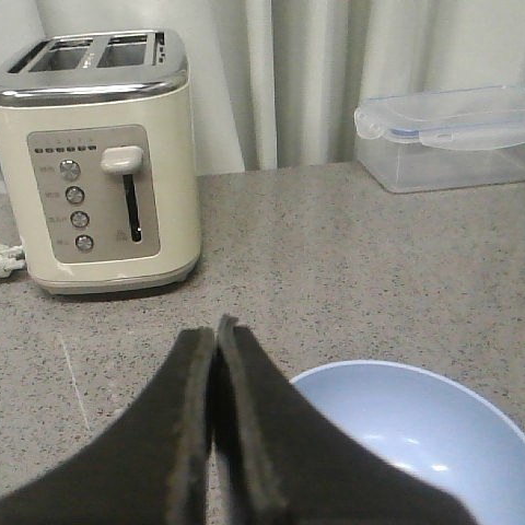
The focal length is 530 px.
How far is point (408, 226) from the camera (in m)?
0.54
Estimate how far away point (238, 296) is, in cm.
45.1
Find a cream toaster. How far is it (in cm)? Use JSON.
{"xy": [97, 159], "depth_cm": 38.2}
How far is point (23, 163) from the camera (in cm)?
38.6
